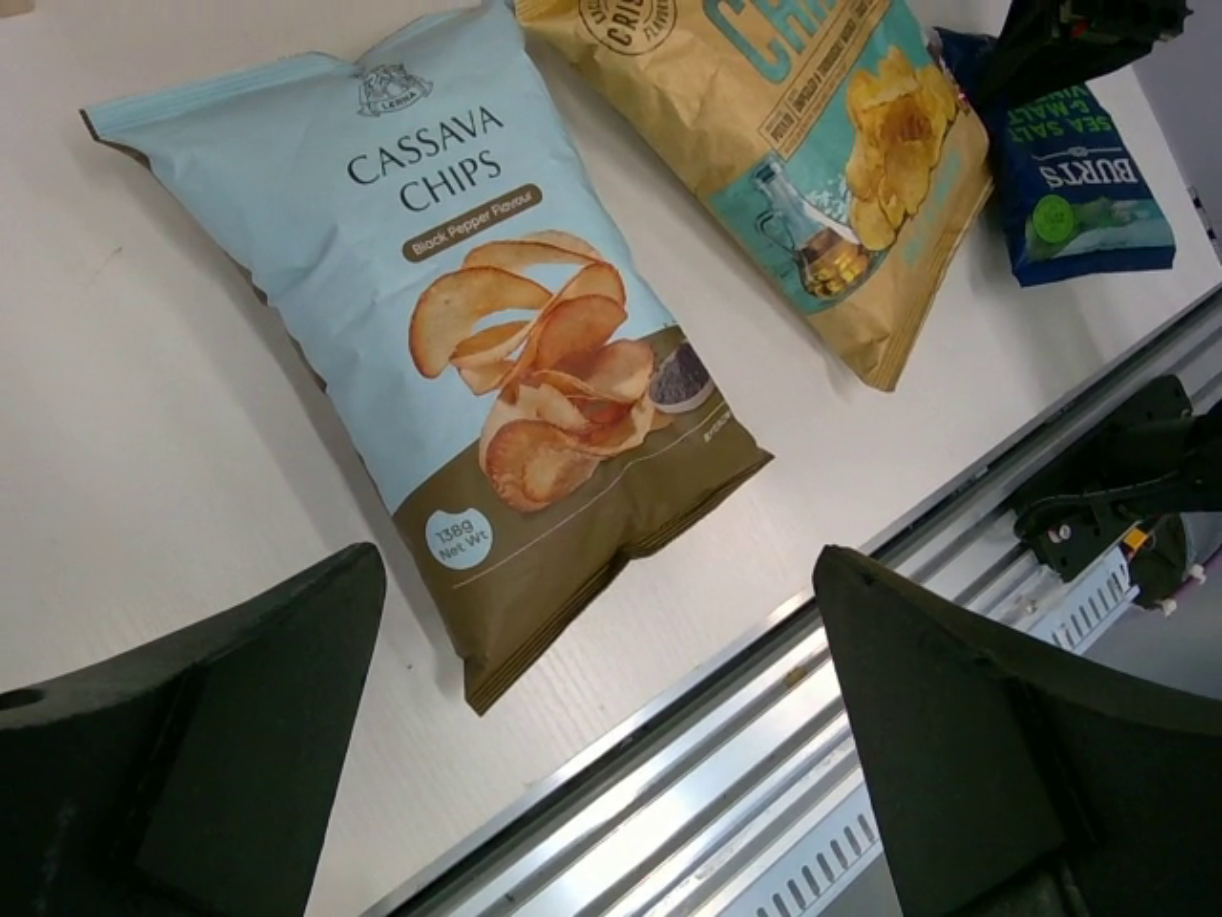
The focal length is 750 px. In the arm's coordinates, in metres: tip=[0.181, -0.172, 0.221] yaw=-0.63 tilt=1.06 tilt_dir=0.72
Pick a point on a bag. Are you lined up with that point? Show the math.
Bag: pixel (401, 195)
Spot straight below the gripper: (456, 570)
Error right in the picture ~ -0.032 m
Error up in the picture ~ 0.137 m
Picture right, in the arm's axes = (cos(yaw), sin(yaw)) = (cos(-0.63), sin(-0.63)) = (0.808, -0.589)
Picture up, in the arm's axes = (-sin(yaw), cos(yaw)) = (0.589, 0.808)
Move = error right * picture right + error up * picture up = -0.032 * (0.808, -0.589) + 0.137 * (0.589, 0.808) = (0.055, 0.130) m
Goal = tip + move = (0.181, -0.172) + (0.055, 0.130) = (0.236, -0.042) m
Distance to move = sqrt(0.055**2 + 0.130**2) = 0.141 m
Lined up (within 0.02 m)? 0.141 >= 0.02, so no
